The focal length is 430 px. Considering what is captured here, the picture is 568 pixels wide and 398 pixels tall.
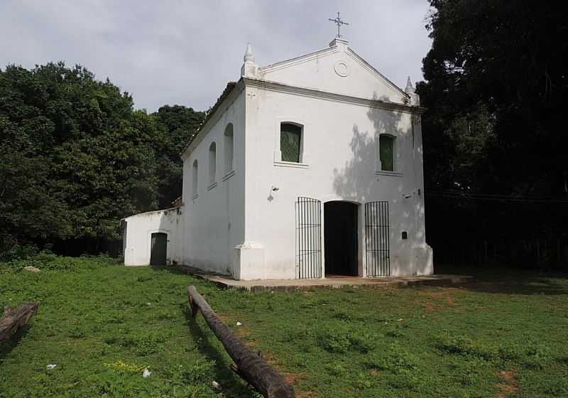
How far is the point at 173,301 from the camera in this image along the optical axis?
865cm

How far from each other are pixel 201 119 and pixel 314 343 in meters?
32.4

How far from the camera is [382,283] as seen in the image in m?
11.0

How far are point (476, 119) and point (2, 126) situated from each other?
23824 mm

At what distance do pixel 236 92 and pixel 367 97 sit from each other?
13.4ft

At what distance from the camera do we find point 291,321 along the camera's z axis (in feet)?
21.7

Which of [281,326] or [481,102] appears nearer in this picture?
[281,326]

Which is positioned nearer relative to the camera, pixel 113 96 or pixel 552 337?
pixel 552 337

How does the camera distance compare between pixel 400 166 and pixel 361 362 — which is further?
pixel 400 166

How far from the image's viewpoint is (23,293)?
944 cm

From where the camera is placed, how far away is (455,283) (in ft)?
38.7

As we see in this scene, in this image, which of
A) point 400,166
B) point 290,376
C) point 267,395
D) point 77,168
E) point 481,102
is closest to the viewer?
point 267,395

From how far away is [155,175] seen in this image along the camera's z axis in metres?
30.6

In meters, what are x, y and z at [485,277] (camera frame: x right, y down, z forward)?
(6.45, 2.51, 13.65)

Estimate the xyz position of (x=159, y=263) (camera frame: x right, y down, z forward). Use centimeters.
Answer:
(-631, 326, 2166)

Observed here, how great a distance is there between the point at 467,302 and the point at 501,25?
727 centimetres

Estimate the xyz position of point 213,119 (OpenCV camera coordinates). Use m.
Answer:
(-2.54, -2.85, 15.37)

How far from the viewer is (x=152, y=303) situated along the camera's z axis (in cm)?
852

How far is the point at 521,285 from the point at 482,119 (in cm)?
1131

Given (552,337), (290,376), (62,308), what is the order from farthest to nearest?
(62,308) → (552,337) → (290,376)

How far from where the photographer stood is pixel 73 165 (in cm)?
2414

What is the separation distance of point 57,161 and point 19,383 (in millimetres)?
23076

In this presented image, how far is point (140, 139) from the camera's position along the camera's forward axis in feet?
89.8
